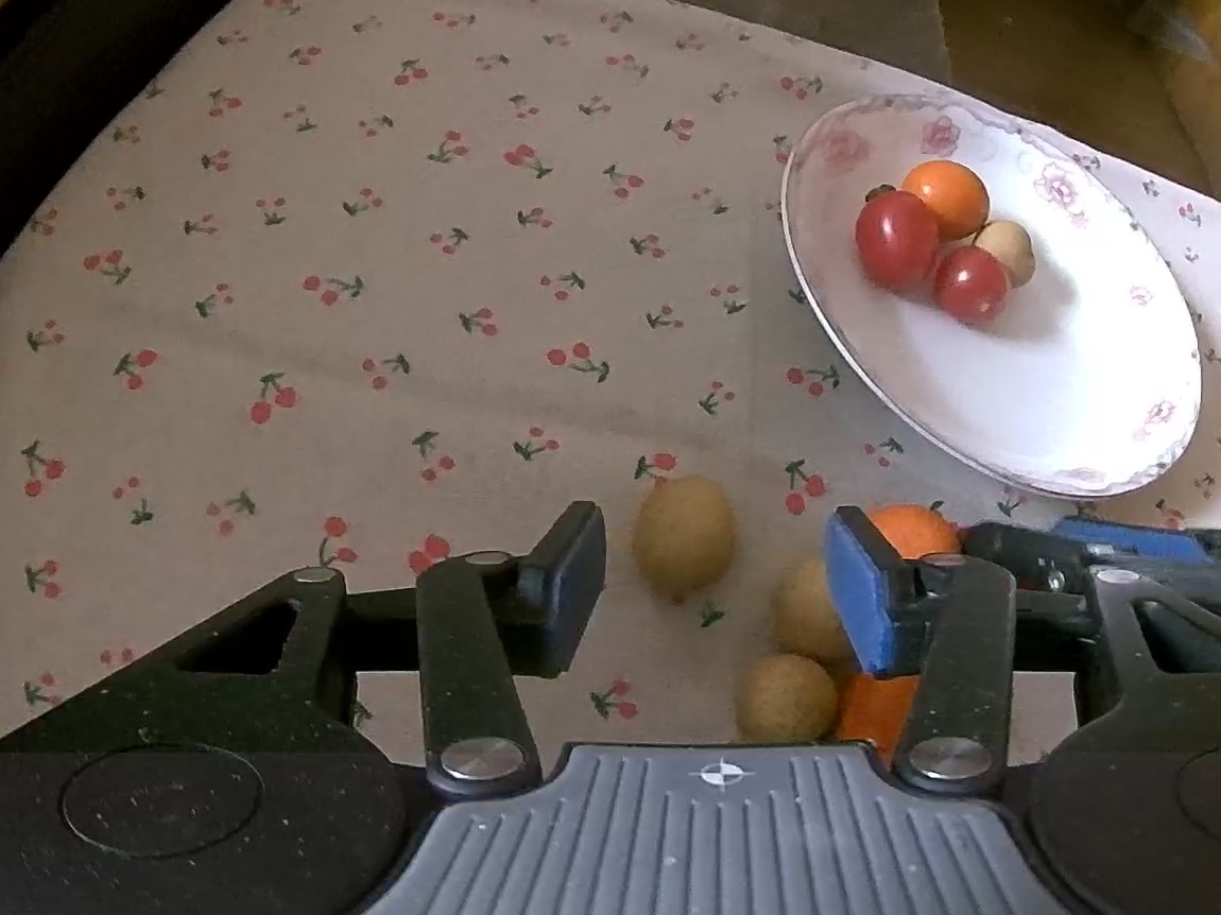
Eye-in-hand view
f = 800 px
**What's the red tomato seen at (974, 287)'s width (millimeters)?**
28mm

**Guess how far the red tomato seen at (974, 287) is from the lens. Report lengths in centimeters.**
28.1cm

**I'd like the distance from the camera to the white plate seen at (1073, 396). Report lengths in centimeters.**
29.4cm

